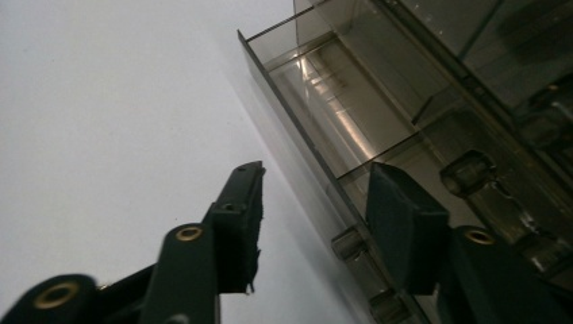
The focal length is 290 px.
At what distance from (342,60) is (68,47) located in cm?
16.9

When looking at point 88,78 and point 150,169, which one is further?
point 88,78

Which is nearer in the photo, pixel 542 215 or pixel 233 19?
pixel 542 215

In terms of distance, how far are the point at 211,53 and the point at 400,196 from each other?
14.0cm

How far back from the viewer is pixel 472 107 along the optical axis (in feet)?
0.24

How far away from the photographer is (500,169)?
0.242 feet

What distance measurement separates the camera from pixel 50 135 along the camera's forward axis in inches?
6.36

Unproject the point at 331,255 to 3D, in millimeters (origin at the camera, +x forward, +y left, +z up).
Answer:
(126, -20, -40)

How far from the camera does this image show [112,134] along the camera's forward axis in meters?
0.16

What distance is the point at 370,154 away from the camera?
0.455ft

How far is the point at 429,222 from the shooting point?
6.3 centimetres

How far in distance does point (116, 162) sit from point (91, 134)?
25 mm

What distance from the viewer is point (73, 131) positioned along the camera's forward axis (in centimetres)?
16.1

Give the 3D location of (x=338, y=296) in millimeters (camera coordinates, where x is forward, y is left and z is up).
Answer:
(120, -21, -55)

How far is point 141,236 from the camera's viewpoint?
0.14m

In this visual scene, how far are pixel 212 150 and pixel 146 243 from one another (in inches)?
2.10

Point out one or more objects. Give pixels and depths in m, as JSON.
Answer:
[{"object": "small knob", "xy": [347, 243], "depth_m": 0.108}]

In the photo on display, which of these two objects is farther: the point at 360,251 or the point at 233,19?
the point at 233,19
